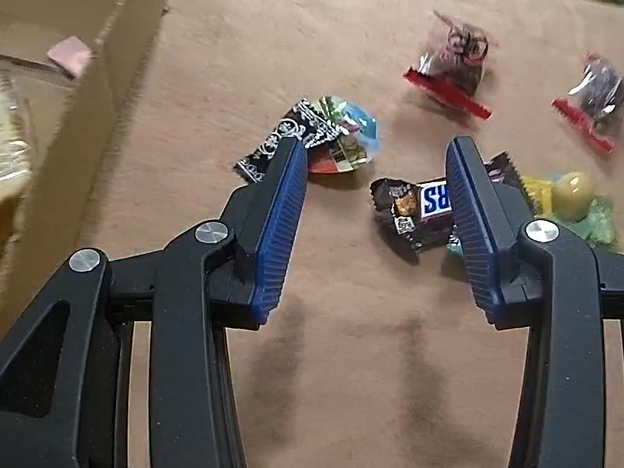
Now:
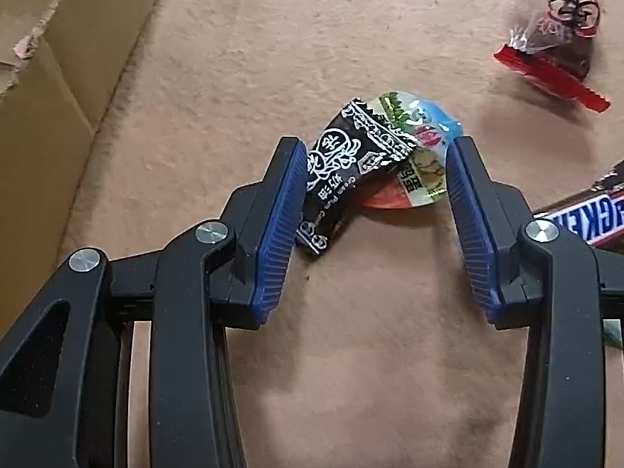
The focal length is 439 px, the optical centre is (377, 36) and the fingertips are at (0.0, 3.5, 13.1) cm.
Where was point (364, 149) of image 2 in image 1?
[307, 132]
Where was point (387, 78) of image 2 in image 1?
[327, 88]
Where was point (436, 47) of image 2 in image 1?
[364, 68]
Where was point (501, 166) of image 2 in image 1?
[405, 155]
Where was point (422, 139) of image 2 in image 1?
[346, 128]
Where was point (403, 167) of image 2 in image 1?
[333, 145]
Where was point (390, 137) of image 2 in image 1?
[325, 125]
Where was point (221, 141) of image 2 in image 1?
[208, 127]
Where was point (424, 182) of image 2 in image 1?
[347, 156]
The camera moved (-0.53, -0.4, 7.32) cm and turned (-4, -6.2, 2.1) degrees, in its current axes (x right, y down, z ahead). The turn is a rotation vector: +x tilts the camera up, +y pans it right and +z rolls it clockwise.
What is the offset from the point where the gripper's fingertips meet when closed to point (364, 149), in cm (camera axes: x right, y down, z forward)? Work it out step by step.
Match in image 1: (307, 132)
Lens distortion: small
Without the rotation = (307, 132) rotated by (4, 6.2, -2.1) degrees = (359, 101)
Shift in y = 101 - 149 = -48 px
Pixels from centre = 101 - 36 = 65 px
Depth = (focal length * move down - pixels from centre * move ahead) / shift = (439 * (-0.4) - 65 * 7.32) / (-48) = (-175.6 - 475.8) / (-48) = -651.4 / (-48) = 13.6 cm
Right of the camera = (x - centre x) * depth / focal length = (364 - 377) * 13.6 / 439 = -0.4 cm
Down from the camera = (y - centre y) * depth / focal length = (149 - 36) * 13.6 / 439 = 3.5 cm
From the fingertips = (right, down, depth) - fingertips = (-0.4, 3.5, 13.6) - (0.0, 3.5, 13.1) = (-0.4, 0.0, 0.5) cm
Between the fingers? maybe
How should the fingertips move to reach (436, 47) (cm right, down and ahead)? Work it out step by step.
Match in image 1: (364, 68)
Lens distortion: small
Without the rotation = (364, 68) rotated by (4, 6.2, -2.1) degrees = (412, 37)
Shift in x = 412 - 436 = -24 px
Pixels from centre = 412 - 377 = 35 px
Depth = (focal length * move right - pixels from centre * move ahead) / shift = (439 * (-0.53) - 35 * 7.32) / (-24) = (-232.67 - 256.2) / (-24) = -488.87 / (-24) = 20.4 cm
Right of the camera = (x - centre x) * depth / focal length = (436 - 377) * 20.4 / 439 = 2.7 cm
Down from the camera = (y - centre y) * depth / focal length = (47 - 36) * 20.4 / 439 = 0.5 cm
From the fingertips = (right, down, depth) - fingertips = (2.7, 0.5, 20.4) - (0.0, 3.5, 13.1) = (2.7, -3.0, 7.3) cm
Between the fingers? no
